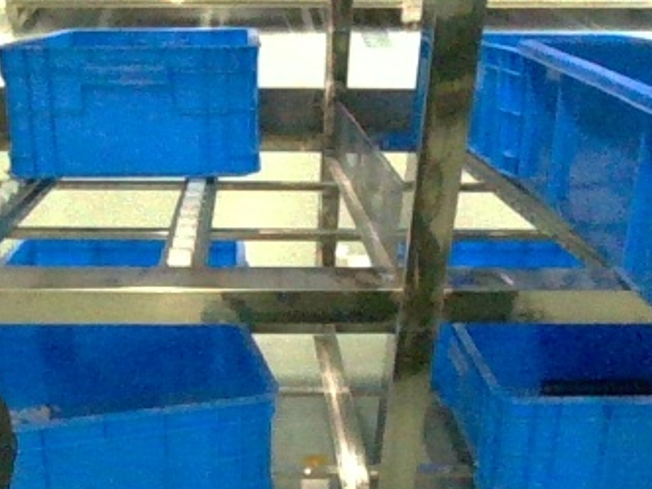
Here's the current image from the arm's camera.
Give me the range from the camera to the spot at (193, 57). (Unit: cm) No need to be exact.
94
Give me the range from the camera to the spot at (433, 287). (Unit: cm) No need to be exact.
69
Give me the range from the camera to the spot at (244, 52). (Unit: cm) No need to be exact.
95
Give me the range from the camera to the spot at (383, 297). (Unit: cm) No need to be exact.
70
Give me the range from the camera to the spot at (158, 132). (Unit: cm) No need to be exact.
96
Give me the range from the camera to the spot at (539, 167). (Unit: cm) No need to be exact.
93
